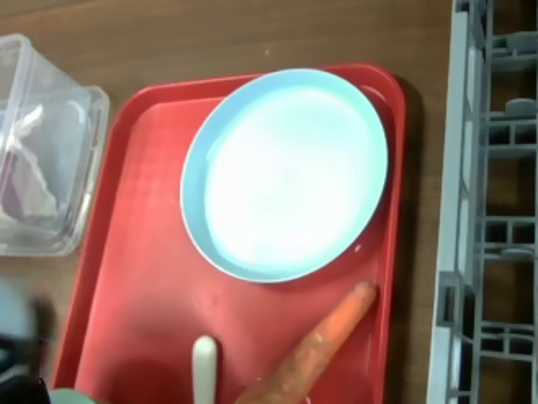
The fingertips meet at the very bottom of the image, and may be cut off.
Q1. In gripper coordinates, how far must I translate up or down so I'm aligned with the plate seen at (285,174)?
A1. For the arm to point straight at the plate seen at (285,174), its up/down shift in the tool frame is 8.8 cm down.

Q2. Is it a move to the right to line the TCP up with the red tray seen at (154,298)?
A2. no

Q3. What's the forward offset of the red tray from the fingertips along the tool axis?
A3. Close to 31.9 cm.

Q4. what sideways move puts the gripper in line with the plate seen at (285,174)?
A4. Something like 1.1 cm to the left.

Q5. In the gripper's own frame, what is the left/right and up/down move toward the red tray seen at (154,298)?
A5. Go 12.6 cm to the left and 19.5 cm down.

